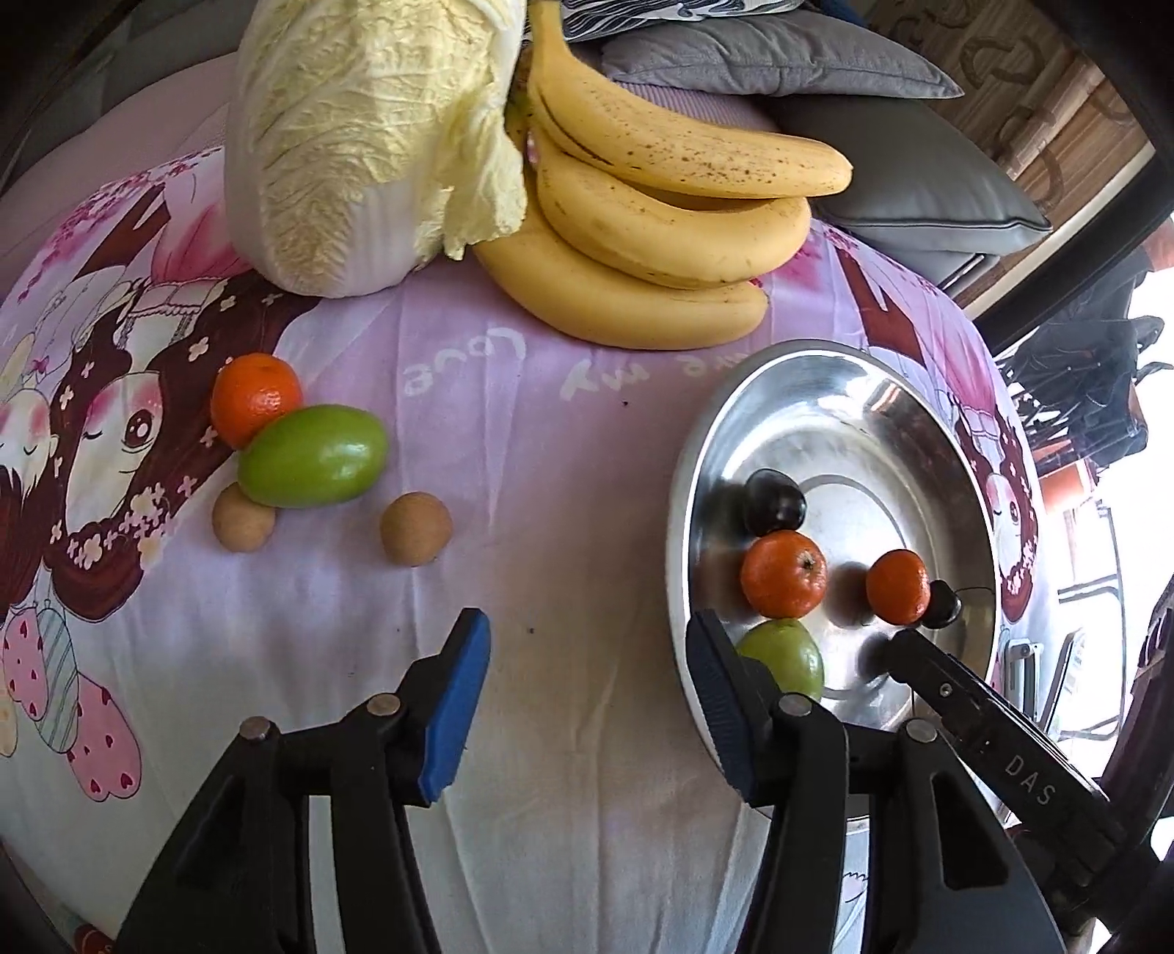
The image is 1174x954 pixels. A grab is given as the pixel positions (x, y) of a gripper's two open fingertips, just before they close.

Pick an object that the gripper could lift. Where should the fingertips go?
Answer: [[362, 566], [475, 501]]

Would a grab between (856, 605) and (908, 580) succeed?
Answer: Yes

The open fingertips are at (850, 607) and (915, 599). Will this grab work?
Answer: Yes

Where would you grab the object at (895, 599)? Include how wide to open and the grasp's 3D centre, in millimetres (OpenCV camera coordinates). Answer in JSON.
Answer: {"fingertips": [[866, 517], [902, 663]], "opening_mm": 79, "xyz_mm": [152, 43, 187]}

